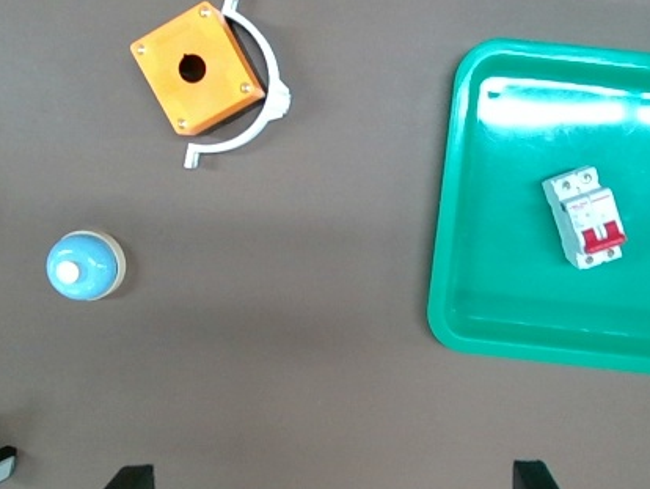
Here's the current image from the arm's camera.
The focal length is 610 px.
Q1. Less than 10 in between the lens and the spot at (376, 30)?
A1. no

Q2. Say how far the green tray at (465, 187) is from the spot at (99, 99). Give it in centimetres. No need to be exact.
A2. 33 cm

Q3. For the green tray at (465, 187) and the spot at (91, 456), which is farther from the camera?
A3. the spot at (91, 456)

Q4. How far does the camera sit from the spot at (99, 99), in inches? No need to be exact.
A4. 22 in

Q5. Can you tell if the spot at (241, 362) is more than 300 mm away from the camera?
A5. yes

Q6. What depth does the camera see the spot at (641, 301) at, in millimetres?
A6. 515 mm

